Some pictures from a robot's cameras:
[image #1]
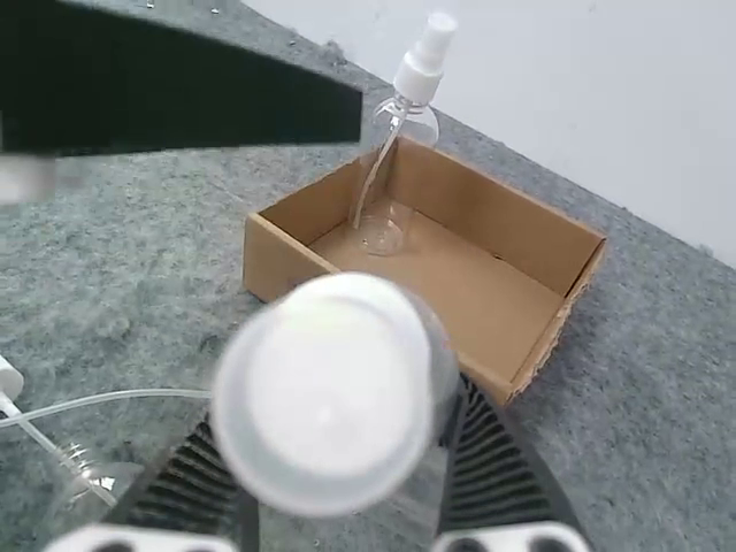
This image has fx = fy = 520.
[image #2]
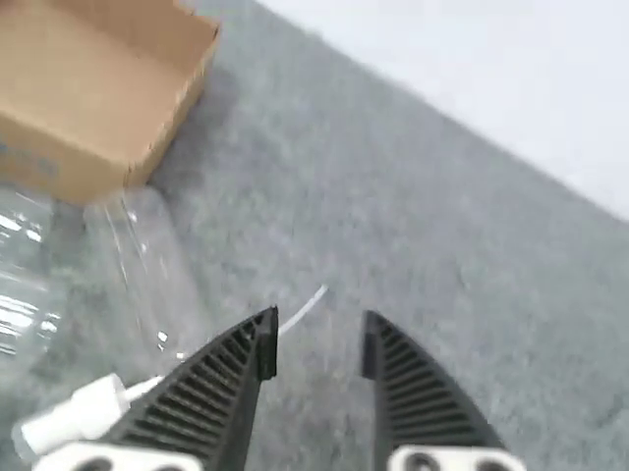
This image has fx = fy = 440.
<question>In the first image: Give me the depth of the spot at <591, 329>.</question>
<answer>Somewhere near 33.5 cm.</answer>
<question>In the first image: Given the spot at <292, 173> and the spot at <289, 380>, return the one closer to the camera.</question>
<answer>Pretty sure it's the spot at <289, 380>.</answer>
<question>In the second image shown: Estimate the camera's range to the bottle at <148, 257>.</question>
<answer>25.1 cm or so.</answer>
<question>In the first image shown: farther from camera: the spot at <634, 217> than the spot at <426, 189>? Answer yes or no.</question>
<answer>yes</answer>
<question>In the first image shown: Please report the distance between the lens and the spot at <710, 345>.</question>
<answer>Somewhere near 35.1 cm.</answer>
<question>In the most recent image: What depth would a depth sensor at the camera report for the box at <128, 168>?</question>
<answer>Close to 22.3 cm.</answer>
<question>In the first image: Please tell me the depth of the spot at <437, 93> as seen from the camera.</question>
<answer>50.5 cm, roughly.</answer>
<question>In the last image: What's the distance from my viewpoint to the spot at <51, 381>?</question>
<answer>The depth is 20.3 cm.</answer>
